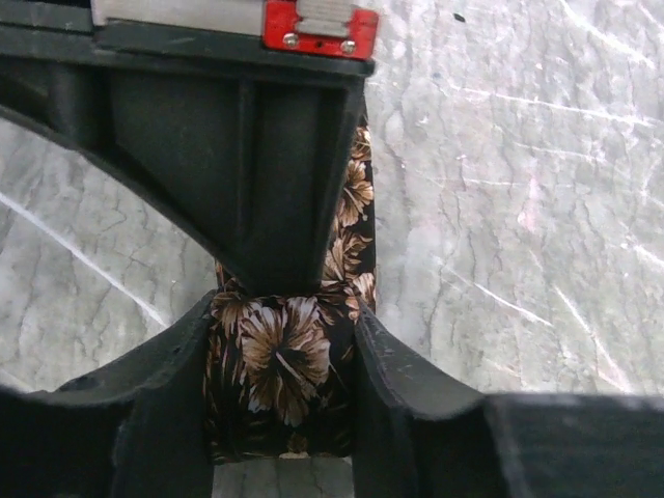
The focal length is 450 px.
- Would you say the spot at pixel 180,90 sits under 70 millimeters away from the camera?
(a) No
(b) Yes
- a
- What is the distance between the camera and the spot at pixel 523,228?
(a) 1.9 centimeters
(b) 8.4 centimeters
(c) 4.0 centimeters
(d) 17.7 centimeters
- d
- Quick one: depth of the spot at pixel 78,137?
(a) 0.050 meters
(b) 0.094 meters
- b
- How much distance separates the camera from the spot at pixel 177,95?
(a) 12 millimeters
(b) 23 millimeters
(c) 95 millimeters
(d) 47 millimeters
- c
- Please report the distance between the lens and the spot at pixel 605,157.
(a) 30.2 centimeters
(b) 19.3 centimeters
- b
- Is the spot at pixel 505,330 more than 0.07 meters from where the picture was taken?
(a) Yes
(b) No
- a
